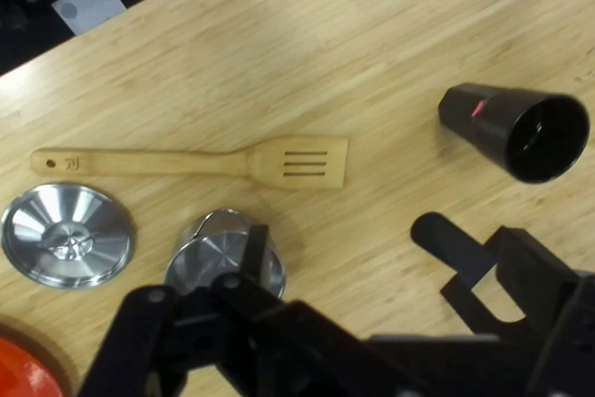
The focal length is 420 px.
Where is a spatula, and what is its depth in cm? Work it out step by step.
Position in the image: (181, 161)
Opposite edges: (30, 167), (346, 162)
Size in pixels = sqrt((346 - 30)**2 + (167 - 162)**2) = 316 px
True size ~ 29.7 cm
Depth = focal length * true size / size in pixels = 420 * 29.7 / 316 = 39.5 cm
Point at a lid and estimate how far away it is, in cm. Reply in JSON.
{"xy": [68, 236], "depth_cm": 41.3}
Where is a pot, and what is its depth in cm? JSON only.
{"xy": [212, 255], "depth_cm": 41.6}
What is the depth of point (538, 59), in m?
0.46
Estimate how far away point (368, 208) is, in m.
0.49
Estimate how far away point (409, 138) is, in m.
0.46
